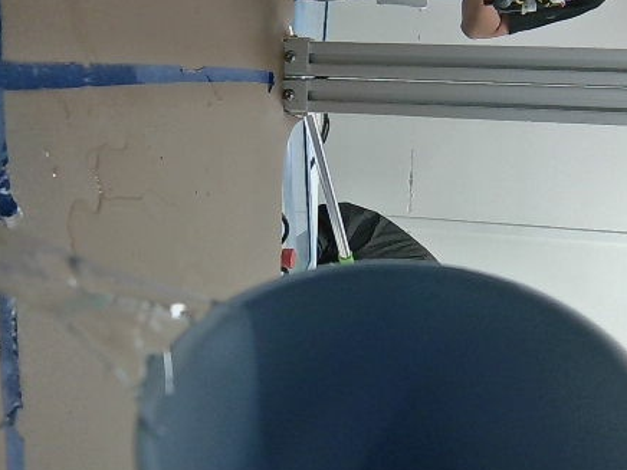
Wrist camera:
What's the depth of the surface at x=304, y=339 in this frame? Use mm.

167 millimetres

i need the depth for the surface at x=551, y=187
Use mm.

2399 millimetres

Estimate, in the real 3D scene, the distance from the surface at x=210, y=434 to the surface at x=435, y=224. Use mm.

2402 millimetres

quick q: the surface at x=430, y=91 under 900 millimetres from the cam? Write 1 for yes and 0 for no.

1

